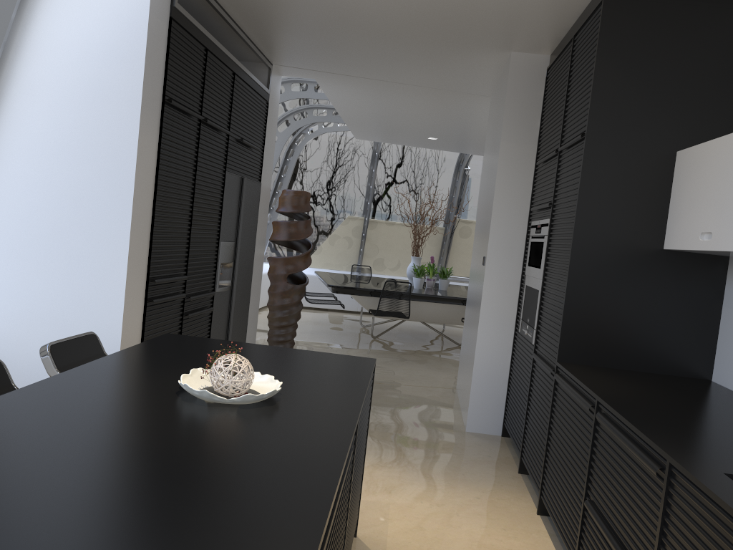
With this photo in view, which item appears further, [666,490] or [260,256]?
[260,256]

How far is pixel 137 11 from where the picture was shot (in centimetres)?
342

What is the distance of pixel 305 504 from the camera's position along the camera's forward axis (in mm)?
1308

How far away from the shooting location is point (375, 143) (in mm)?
10977

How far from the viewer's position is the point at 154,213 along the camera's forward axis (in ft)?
12.3

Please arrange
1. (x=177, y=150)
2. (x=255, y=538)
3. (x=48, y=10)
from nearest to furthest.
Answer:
(x=255, y=538)
(x=48, y=10)
(x=177, y=150)

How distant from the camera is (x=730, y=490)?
1.67m

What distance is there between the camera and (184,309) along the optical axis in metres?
4.41

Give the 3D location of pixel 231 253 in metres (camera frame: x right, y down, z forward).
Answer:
(-1.11, -0.18, 5.21)

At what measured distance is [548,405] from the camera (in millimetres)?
3560

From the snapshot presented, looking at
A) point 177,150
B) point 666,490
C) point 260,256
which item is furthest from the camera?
point 260,256

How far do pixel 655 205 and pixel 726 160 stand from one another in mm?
592

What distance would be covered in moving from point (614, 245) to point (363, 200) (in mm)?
8298

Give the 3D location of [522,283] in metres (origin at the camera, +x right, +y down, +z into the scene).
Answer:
(1.17, 0.06, 4.77)

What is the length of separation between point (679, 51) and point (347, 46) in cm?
259

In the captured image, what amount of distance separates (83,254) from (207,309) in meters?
1.39

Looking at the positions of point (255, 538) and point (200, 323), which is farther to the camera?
point (200, 323)

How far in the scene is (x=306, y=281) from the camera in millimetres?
7008

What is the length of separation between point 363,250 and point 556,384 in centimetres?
820

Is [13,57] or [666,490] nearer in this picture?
[666,490]

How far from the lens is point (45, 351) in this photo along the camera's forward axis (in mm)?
2518

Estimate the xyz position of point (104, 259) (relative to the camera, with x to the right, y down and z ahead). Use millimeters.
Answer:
(-1446, -85, 3508)

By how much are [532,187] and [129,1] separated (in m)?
2.97
